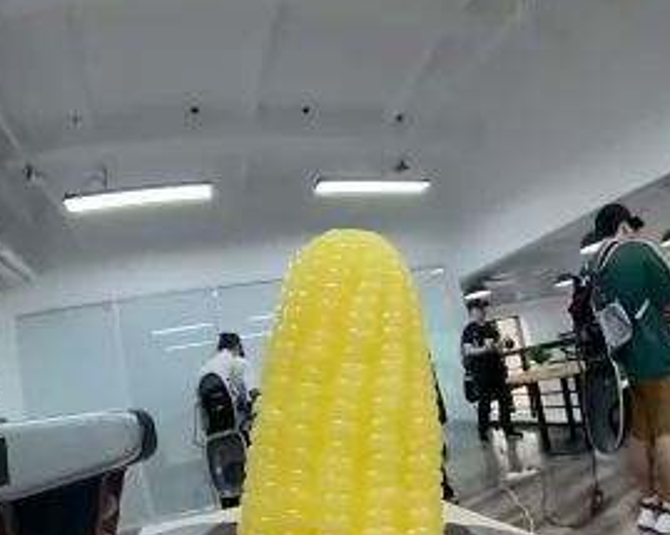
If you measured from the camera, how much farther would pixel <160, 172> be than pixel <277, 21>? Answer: 110 centimetres
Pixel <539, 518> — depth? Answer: 169 centimetres
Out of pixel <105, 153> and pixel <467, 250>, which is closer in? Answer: pixel <105, 153>
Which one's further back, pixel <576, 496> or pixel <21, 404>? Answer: pixel <21, 404>
